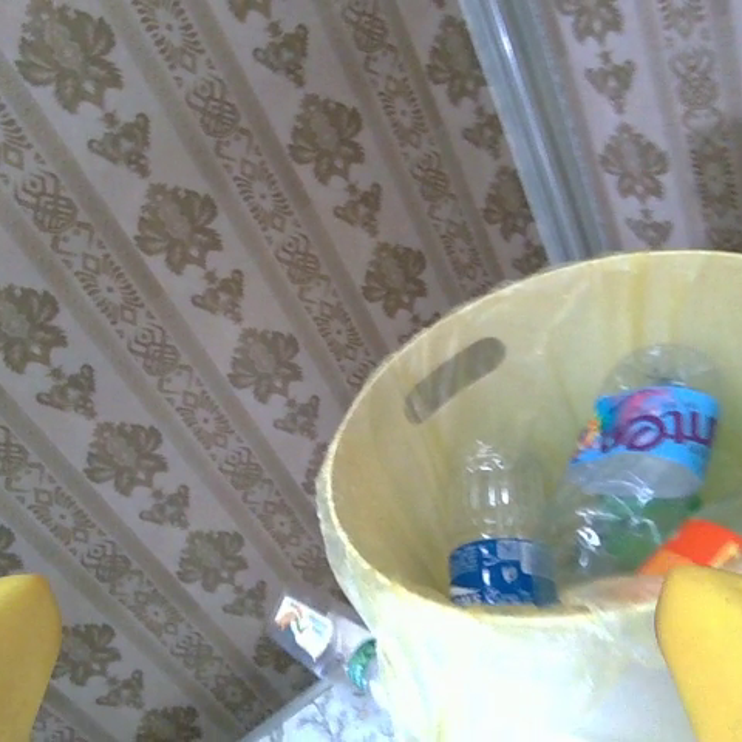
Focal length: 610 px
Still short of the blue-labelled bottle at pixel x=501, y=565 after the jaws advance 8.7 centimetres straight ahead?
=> Yes.
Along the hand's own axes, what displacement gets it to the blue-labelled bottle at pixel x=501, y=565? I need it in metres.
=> Right by 0.088 metres, then down by 0.178 metres, then forward by 0.199 metres.
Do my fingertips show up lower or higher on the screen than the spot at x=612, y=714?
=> Higher.
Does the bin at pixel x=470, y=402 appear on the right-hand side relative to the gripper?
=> Yes.
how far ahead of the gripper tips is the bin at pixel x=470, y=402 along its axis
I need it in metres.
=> 0.316 metres.
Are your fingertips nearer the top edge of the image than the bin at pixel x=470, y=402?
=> No.
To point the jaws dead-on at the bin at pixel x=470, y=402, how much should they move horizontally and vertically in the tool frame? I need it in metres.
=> Right by 0.088 metres, then down by 0.134 metres.
